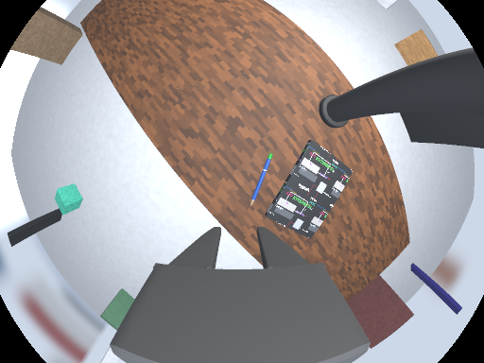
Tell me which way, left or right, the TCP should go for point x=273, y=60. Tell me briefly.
Right!
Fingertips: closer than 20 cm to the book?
no
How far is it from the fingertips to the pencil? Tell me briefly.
It's 26.4 cm.
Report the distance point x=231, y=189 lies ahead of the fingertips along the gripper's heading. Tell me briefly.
26.9 cm from the fingertips.
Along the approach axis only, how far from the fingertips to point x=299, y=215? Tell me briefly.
Still 24.1 cm.
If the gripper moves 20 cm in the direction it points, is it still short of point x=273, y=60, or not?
yes
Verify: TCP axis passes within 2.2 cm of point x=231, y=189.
no
